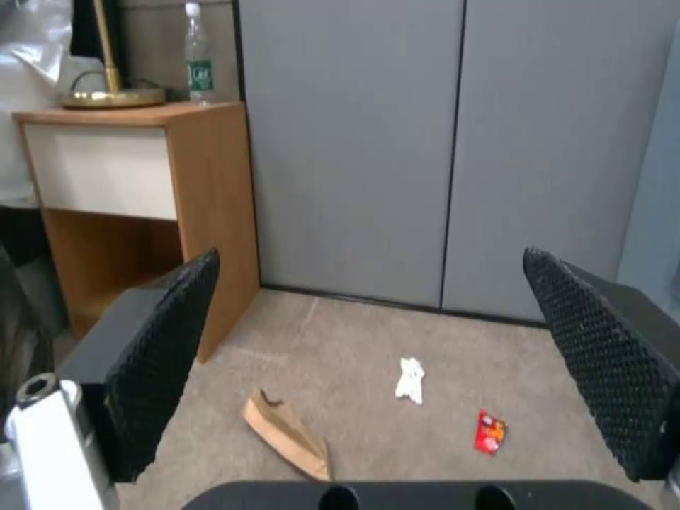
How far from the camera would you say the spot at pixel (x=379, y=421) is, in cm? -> 68.3 cm
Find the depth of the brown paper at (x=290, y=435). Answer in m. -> 0.615 m
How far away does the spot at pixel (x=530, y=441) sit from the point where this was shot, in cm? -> 64.0 cm
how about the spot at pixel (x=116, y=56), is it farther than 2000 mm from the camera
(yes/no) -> No
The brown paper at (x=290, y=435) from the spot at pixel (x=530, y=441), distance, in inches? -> 17.5 in
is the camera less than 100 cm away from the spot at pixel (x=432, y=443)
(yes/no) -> Yes
